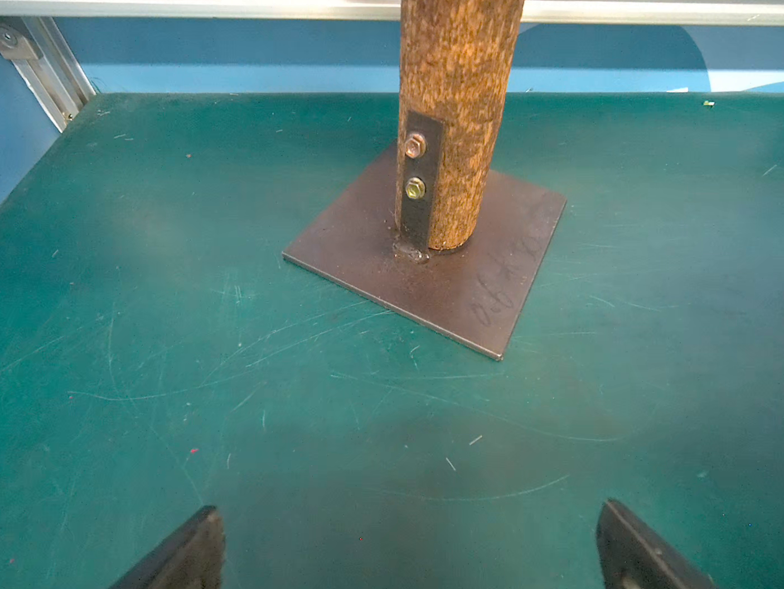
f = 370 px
> Distance of the metal base plate at (425, 276) from the gripper fingertips, in meters?
~0.139 metres
